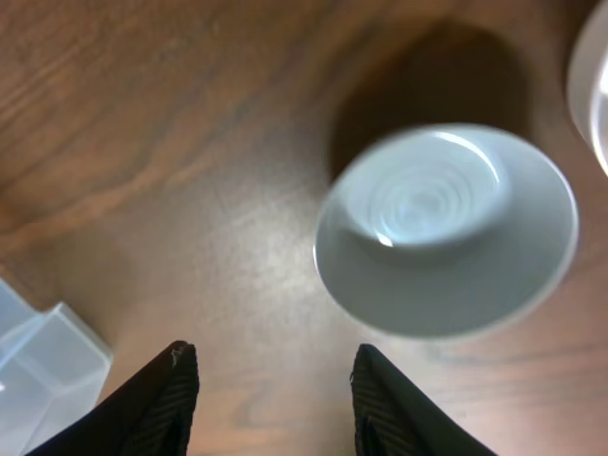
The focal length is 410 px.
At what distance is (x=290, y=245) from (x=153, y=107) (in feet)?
0.375

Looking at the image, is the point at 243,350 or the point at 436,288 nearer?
the point at 436,288

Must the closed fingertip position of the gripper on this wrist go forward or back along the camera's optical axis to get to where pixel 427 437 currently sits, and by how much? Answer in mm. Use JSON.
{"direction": "back", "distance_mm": 36}

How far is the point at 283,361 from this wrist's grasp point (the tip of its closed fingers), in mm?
228

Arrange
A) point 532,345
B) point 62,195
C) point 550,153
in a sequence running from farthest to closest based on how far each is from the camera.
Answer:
point 532,345, point 62,195, point 550,153

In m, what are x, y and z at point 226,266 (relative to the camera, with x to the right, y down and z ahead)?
(-0.052, 0.026, 0.270)

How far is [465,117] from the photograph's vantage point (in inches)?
8.55

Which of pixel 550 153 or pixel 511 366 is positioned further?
pixel 511 366

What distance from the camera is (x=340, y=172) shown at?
0.770 feet

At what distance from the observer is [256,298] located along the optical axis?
0.282 meters

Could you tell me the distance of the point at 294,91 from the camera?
0.214 m

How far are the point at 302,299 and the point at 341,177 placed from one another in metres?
0.092

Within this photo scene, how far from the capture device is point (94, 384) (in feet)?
1.094

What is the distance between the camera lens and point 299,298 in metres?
0.280

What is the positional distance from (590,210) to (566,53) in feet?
0.294

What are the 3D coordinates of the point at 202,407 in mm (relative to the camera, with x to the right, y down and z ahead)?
(-88, 154, 345)

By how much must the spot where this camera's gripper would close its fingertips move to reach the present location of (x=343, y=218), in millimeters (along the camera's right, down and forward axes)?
(31, -40, 151)

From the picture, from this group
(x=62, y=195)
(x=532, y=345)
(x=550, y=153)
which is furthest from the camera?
(x=532, y=345)

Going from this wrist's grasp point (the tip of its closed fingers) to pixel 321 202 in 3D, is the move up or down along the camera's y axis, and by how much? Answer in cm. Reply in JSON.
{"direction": "up", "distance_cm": 5.0}

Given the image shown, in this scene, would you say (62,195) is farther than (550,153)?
Yes

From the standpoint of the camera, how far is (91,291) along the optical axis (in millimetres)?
288

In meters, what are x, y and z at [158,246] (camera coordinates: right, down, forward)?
(-0.096, 0.012, 0.265)

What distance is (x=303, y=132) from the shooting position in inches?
8.83

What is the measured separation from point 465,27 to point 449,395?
10.03 inches

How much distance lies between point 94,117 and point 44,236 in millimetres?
99

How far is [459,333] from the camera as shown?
0.227 metres

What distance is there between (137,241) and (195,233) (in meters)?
0.041
